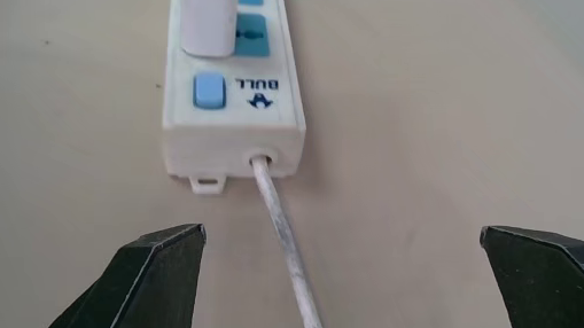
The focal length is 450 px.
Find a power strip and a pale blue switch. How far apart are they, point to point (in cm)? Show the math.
Power strip: pixel (234, 110), depth ≈ 16.9 cm
Pale blue switch: pixel (208, 91), depth ≈ 16.8 cm
Difference in the image plane ≈ 1.2 cm
Depth difference = 16.9 - 16.8 = 0.1 cm
Total distance = sqrt(difference in the image plane^2 + depth difference^2) = sqrt(1.2^2 + 0.1^2) = 1.2 cm
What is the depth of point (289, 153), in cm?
17.9
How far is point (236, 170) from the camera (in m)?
0.181
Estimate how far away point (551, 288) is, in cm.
7.7
